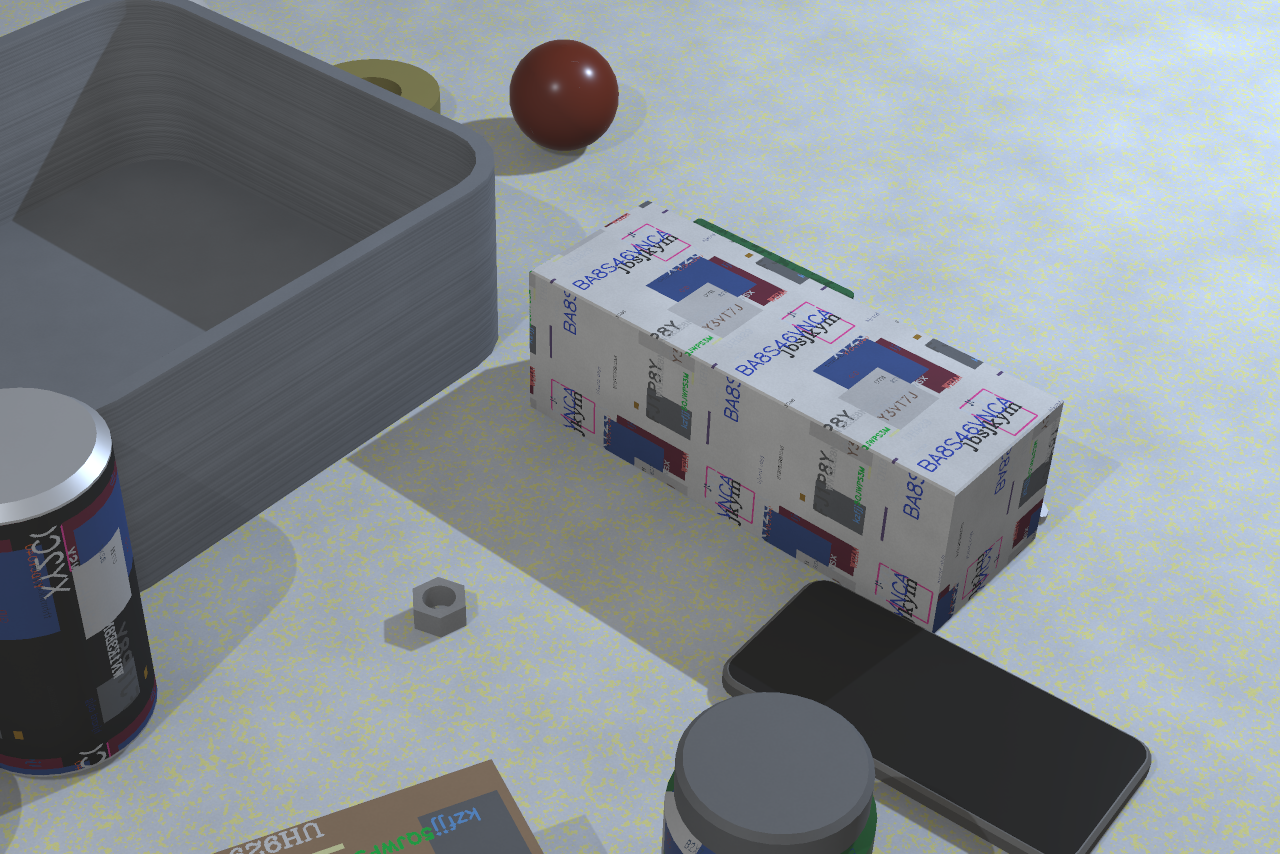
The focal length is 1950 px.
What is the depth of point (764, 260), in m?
0.792
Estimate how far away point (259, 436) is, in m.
0.749
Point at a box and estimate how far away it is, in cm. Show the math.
Location: (792, 410)
Opposite edges: (529, 290), (1035, 534)
Size in the image = √((1035 - 529)² + (534 - 290)²) = 562 px
Physical size ≈ 22.3 cm
Distance from the camera = focal length × physical size / size in the image = 1950 × 22.3 / 562 = 77.4 cm
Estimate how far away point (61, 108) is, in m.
0.917
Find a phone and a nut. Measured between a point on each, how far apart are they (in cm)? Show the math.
Phone: at (948, 722), depth ≈ 68.1 cm
Nut: at (437, 597), depth ≈ 72.8 cm
Offset across the image ≈ 18.8 cm
Depth offset = 72.8 - 68.1 = 4.7 cm
Distance = √(offset across the image² + depth offset²) = √(18.8² + 4.7²) = 19.4 cm
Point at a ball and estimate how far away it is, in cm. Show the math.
Location: (563, 95)
Opposite edges: (525, 56), (602, 134)
Size in the image = √((602 - 525)² + (134 - 56)²) = 110 px
Physical size ≈ 5.3 cm
Distance from the camera = focal length × physical size / size in the image = 1950 × 5.3 / 110 = 94.0 cm
